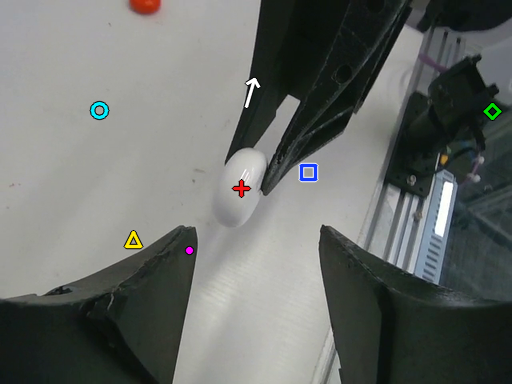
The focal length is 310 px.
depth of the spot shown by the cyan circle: 41.7 cm
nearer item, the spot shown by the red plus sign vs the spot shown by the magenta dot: The spot shown by the magenta dot
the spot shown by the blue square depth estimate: 44.6 cm
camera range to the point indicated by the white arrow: 17.7 cm
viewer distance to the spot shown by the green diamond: 37.8 cm
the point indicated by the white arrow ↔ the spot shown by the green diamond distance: 35.3 cm
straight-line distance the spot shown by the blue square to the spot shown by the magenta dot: 33.0 cm
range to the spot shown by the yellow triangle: 36.6 cm
